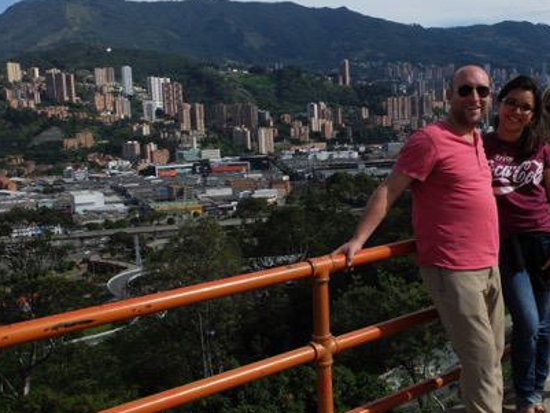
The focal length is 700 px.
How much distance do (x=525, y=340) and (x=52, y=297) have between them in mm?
21623

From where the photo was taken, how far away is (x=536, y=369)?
275 cm

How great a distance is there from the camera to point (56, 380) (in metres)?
20.0

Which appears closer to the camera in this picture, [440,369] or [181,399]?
[181,399]

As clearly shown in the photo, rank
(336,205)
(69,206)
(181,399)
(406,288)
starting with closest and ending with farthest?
(181,399), (406,288), (336,205), (69,206)

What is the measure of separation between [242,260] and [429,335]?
1097 centimetres

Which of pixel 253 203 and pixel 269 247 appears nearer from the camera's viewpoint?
pixel 269 247

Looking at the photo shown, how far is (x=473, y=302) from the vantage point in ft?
7.62

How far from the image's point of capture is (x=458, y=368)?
9.15ft

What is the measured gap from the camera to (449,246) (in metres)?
2.30

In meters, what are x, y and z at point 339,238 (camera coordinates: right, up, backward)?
(2.74, -1.34, -29.51)

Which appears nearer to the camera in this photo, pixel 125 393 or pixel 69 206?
pixel 125 393

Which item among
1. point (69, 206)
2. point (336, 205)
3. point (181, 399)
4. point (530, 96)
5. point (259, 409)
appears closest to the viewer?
point (181, 399)

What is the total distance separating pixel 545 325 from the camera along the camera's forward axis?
2.78 metres

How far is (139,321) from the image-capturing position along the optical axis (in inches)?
910

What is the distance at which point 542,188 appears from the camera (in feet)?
8.53

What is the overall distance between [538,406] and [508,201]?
34.6 inches

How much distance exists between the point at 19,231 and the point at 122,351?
17716 millimetres

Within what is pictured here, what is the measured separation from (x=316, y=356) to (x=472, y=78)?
1.07 metres

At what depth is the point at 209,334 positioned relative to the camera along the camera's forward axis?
20.5m

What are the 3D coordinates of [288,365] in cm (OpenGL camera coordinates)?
(5, -52, -227)

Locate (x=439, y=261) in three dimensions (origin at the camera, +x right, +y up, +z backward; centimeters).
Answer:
(56, -19, -232)

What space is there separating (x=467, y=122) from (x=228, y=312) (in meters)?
19.6
